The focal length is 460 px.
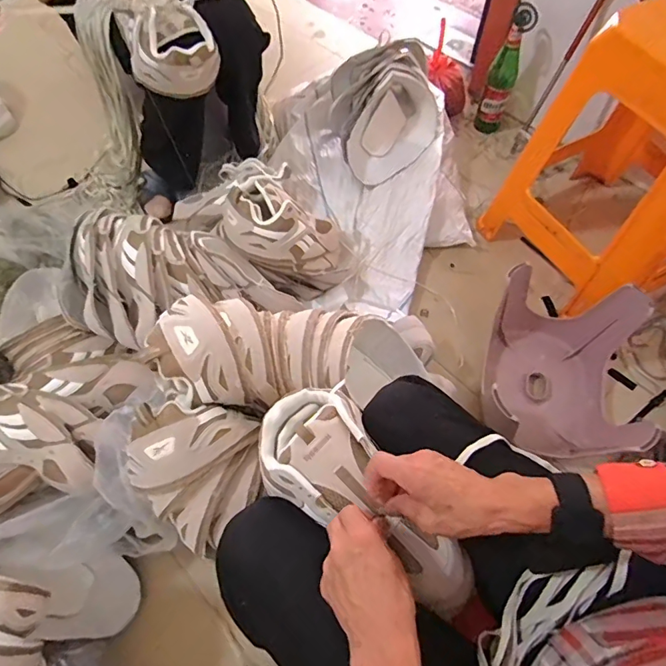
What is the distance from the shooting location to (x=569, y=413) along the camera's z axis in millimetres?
878

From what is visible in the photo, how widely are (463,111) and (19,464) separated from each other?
1333 millimetres

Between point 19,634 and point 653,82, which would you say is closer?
point 19,634

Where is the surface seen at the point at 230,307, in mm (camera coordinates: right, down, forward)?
(-131, -32, 585)

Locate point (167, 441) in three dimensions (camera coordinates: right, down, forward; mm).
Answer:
(-188, 122, 517)

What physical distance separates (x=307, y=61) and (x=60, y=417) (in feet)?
3.925

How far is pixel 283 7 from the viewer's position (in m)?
1.643

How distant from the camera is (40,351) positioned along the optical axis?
2.465 ft

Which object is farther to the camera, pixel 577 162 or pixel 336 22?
pixel 336 22

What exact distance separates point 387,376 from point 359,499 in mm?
269

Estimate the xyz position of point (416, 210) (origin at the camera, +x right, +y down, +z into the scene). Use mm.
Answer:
(188, -276, 1036)

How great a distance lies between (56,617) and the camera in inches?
25.74

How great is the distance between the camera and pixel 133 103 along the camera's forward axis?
3.362 feet

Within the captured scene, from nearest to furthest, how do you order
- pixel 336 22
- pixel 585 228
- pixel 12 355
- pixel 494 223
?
pixel 12 355 → pixel 494 223 → pixel 585 228 → pixel 336 22

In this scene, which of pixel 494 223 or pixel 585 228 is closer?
pixel 494 223

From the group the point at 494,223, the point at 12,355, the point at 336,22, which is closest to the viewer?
the point at 12,355

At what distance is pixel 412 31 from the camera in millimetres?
1547

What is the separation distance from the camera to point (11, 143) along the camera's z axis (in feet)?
4.033

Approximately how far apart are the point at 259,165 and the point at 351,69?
31.9 cm

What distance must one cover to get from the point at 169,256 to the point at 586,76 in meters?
0.734

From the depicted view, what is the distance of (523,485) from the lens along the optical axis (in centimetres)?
38.0

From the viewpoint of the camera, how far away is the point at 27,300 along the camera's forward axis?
0.907m

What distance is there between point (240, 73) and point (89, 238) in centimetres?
49.2
